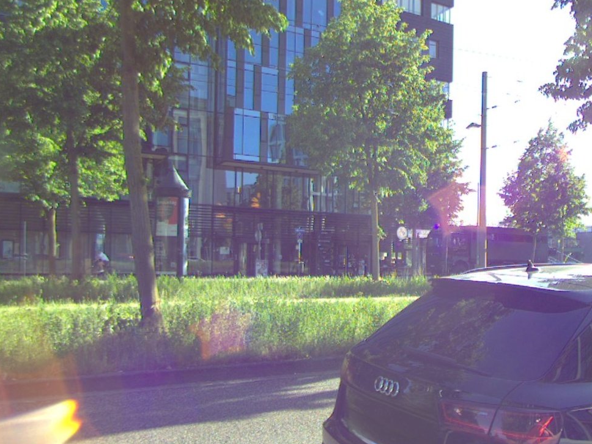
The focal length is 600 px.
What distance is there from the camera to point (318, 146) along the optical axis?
20.0 metres

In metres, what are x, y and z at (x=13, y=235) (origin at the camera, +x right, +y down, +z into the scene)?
(-17.61, 0.91, 40.76)

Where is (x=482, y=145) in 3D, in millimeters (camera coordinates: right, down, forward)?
(7769, -3073, 24398)

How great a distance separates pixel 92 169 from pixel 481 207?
17603 mm

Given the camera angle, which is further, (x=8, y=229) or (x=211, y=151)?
(x=211, y=151)

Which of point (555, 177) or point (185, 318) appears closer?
point (185, 318)

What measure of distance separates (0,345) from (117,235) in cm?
3769

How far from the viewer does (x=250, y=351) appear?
7.38m

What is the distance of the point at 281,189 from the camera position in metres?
48.0

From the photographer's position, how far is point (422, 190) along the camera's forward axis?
34.4m

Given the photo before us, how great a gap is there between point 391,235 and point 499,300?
1965 inches

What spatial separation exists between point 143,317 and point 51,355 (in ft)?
4.24

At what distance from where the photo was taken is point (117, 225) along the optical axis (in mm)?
43288

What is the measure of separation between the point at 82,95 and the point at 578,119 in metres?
13.5

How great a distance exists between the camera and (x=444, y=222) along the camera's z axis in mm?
37122

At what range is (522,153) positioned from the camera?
40.4 metres

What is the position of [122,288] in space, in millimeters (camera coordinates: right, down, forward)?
(-4548, 1714, 16739)

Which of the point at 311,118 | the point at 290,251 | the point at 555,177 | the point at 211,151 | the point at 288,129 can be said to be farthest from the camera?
the point at 290,251

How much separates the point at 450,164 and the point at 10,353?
3111cm

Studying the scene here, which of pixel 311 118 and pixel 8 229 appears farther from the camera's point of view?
pixel 8 229

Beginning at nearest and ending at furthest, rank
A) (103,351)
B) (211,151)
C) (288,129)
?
(103,351)
(288,129)
(211,151)

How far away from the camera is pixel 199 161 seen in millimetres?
47899

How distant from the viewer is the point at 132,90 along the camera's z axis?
25.3 feet
